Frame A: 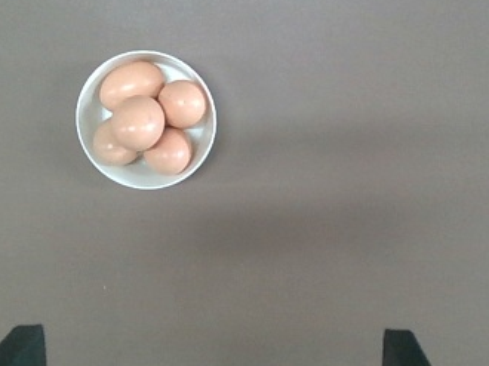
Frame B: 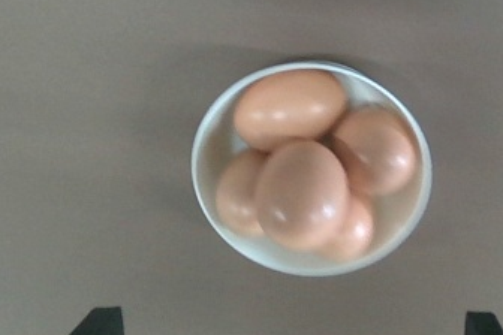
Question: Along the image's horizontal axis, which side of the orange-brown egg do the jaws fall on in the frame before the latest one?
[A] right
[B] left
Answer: A

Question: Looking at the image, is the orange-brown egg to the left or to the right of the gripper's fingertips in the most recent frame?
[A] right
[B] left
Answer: A

